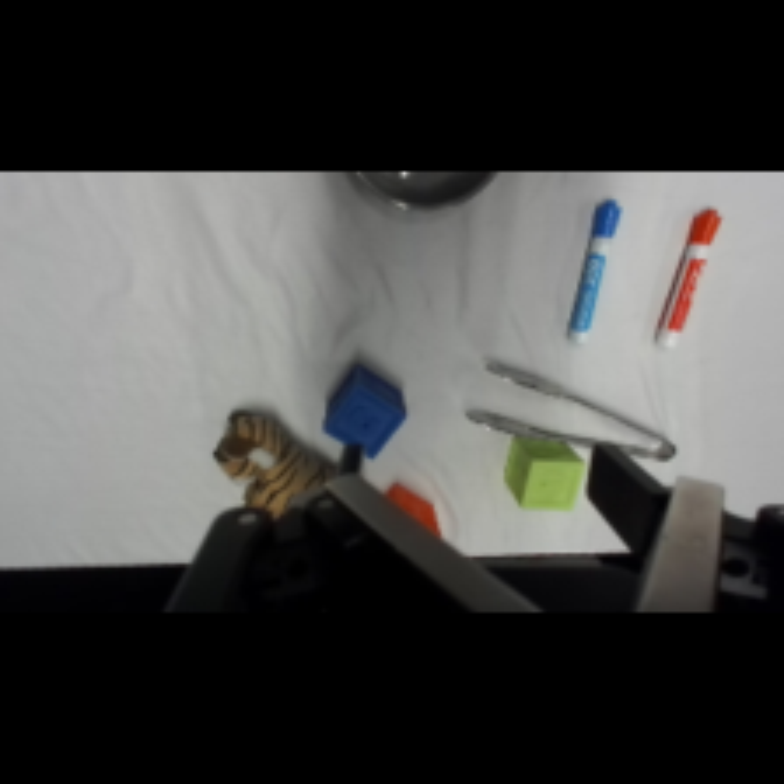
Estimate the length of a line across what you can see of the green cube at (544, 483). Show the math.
Real span ≈ 6.7 cm
Edge pixels: (544, 442), (544, 509)
Span in the image = 509 - 442 = 67 px
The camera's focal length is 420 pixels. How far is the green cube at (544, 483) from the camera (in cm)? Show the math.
Distance = focal length × real span / span in the image = 420 × 6.7 / 67 = 42.0 cm
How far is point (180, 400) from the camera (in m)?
0.416
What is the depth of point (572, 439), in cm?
45.9
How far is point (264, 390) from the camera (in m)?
0.418
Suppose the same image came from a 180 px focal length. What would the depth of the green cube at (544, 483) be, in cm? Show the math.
Distance = focal length × real span / span in the image = 180 × 6.7 / 67 = 18.0 cm
